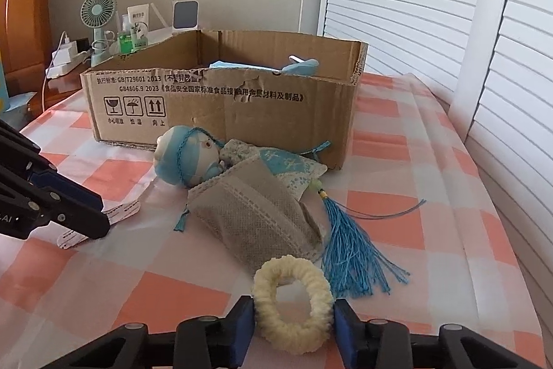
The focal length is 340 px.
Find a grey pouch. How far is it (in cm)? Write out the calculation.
Location: (251, 212)
Edge pixels: (226, 247), (288, 191)
Apparent span = √((288 − 226)² + (247 − 191)²) = 84 px
Physical span ≈ 5.1 cm
Distance = focal length × physical span / apparent span = 340 × 5.1 / 84 = 20.6 cm
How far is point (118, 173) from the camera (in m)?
0.263
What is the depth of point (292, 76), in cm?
22.4
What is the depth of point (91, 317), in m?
0.157
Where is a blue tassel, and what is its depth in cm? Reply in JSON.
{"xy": [354, 265], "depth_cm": 19.3}
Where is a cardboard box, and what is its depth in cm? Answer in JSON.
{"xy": [148, 91], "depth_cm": 25.0}
